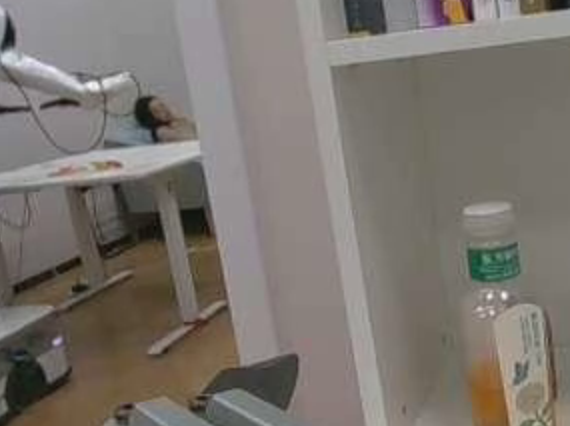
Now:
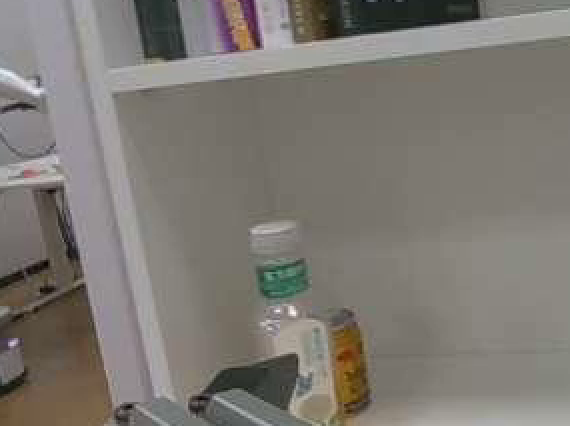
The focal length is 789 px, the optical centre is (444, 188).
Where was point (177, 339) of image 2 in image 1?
[379, 325]
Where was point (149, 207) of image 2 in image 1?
[357, 187]
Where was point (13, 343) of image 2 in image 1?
[57, 341]
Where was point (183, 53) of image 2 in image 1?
[383, 26]
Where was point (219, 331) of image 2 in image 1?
[403, 318]
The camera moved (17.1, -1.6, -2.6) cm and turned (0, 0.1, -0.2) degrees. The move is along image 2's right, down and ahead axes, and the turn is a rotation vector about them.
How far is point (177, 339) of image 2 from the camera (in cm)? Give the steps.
Same point in image 1: (379, 325)
Lens distortion: small
With the camera's turn undone = (379, 325) rotated by (0, -0.1, 0.2) degrees = (377, 325)
Disparity in x = 377 - 177 = 200 px
Pixels from centre = 377 - 444 = -67 px
Depth = (focal length × move right - pixels from centre × move ahead) / disparity = (789 × 17.1 - (-67) × (-2.6)) / 200 = (13491.9 - 174.2) / 200 = 13317.7 / 200 = 66.6 cm
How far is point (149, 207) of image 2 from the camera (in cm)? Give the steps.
Same point in image 1: (357, 187)
Lens distortion: small
With the camera's turn undone = (357, 187) rotated by (0, -0.1, 0.2) degrees = (356, 187)
Disparity in x = 356 - 149 = 207 px
Pixels from centre = 356 - 444 = -88 px
Depth = (focal length × move right - pixels from centre × move ahead) / disparity = (789 × 17.1 - (-88) × (-2.6)) / 207 = (13491.9 - 228.8) / 207 = 13263.1 / 207 = 64.1 cm
